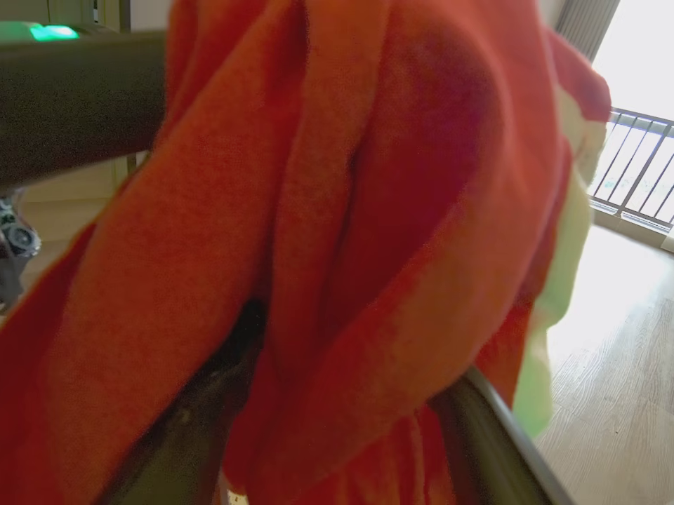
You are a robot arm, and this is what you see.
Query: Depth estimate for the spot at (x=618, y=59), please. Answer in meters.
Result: approximately 2.70 metres
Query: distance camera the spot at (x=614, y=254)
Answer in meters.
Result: approximately 2.22 metres
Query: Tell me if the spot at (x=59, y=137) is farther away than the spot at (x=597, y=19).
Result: no
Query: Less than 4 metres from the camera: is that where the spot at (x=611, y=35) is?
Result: yes
